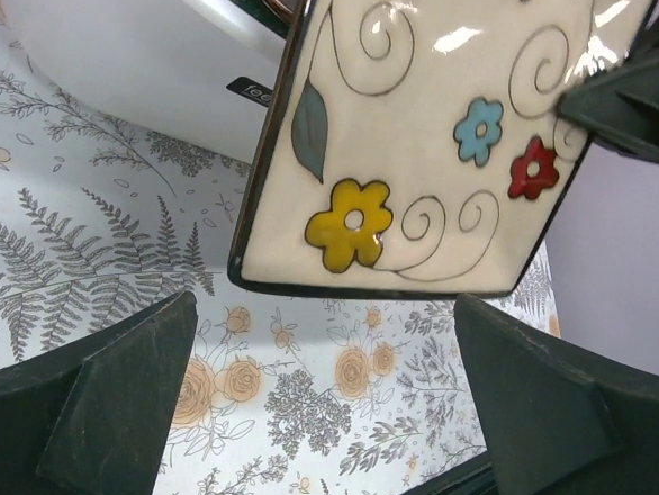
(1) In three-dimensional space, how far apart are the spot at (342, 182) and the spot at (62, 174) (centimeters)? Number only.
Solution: 15.9
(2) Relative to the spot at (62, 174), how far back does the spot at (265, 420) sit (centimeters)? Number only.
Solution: 5.9
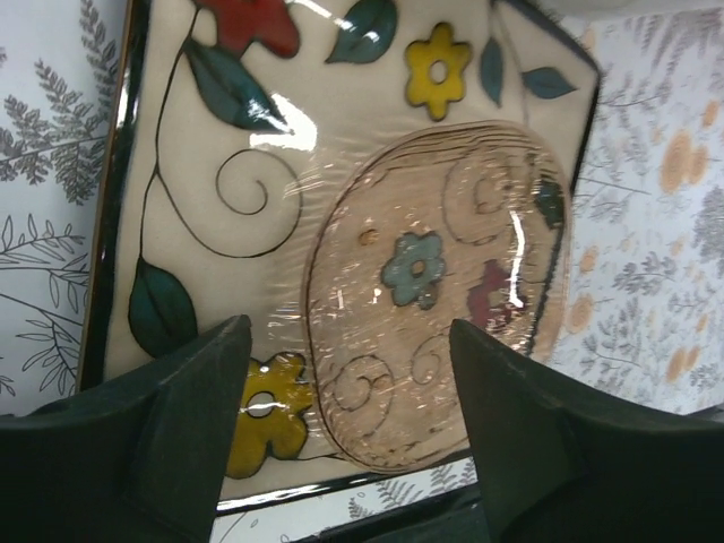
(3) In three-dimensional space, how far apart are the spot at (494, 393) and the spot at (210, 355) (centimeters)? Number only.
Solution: 7.0
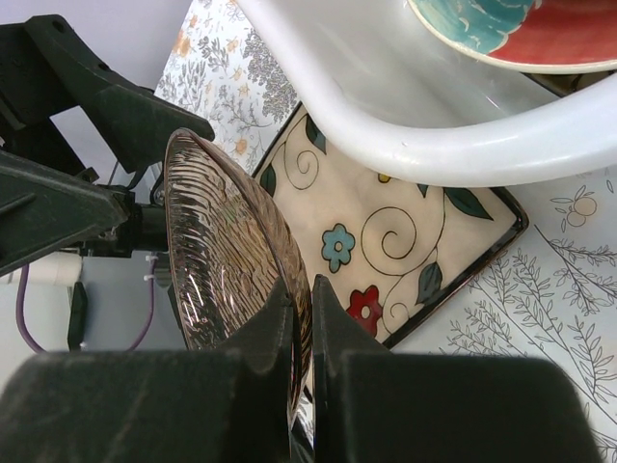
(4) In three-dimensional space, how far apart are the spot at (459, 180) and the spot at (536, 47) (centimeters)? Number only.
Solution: 11.0
